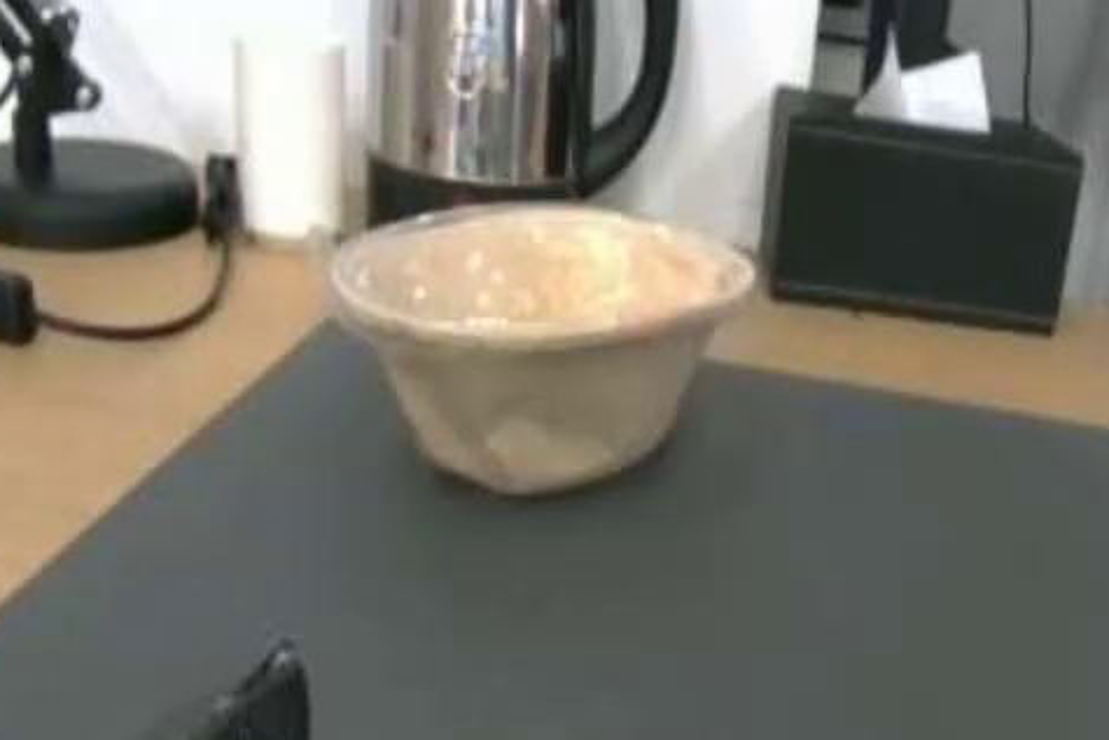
**Question:** Give the true size of the black tissue box seen at column 890, row 215 along its longest axis. (in inches) Return JSON.
**Answer:** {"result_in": 8.1}

**Question:** Is the black tissue box seen at column 890, row 215 or the shallow beige bowl seen at column 540, row 332 the nearer one? Return JSON.
**Answer:** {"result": "shallow beige bowl"}

